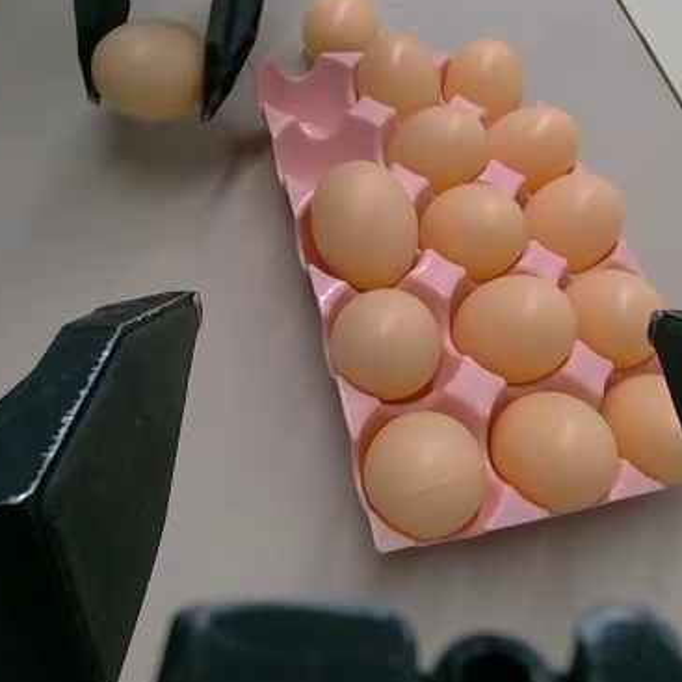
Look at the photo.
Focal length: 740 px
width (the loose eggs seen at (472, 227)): 40 millimetres
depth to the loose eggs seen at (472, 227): 280 millimetres
